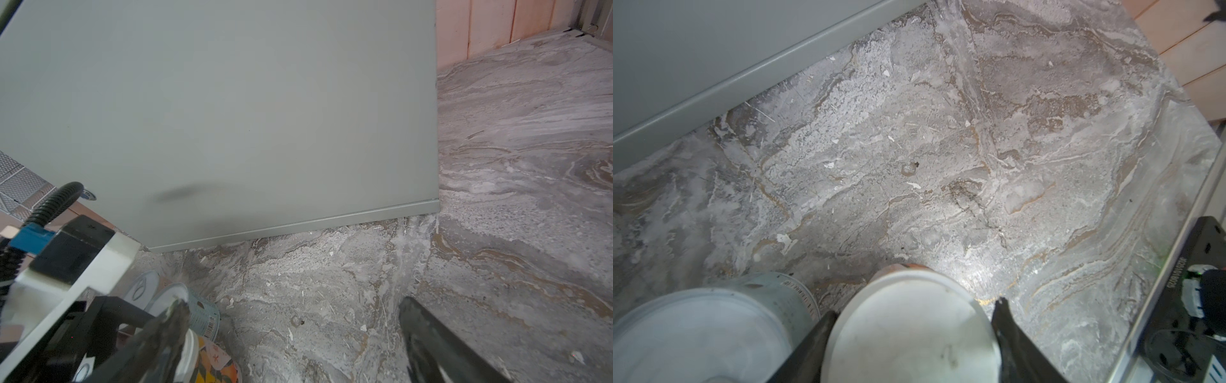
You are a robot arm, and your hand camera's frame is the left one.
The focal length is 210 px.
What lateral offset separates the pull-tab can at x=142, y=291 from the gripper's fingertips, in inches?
Left: 8.2 in
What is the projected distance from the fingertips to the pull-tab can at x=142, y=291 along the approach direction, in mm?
149 mm
